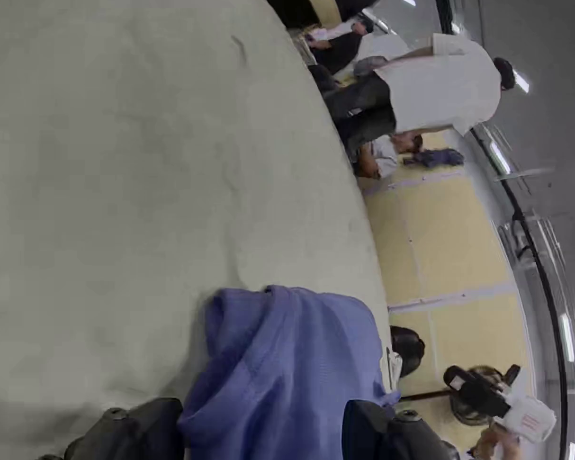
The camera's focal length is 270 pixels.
Assess if the spot at pixel [390, 252] is at a larger distance from the camera than the spot at pixel [349, 95].
a: Yes b: No
a
Please tell me the depth of the spot at pixel [324, 168] as seen from the camera.
a: 0.537 m b: 0.372 m
a
What's the range from the camera to the spot at pixel [457, 423]?
a: 0.274 m b: 1.099 m c: 0.548 m
b
What's the camera's distance to the spot at pixel [402, 161]?
a: 2.180 m b: 1.124 m
a
How far does the camera sit from the spot at pixel [341, 163]?
a: 0.900 m b: 0.509 m
a
Distance of the spot at pixel [334, 57] from camera < 5 m?
a: No b: Yes
b
how far the spot at pixel [334, 57] from the spot at pixel [341, 163]
a: 2.163 m b: 3.718 m
a
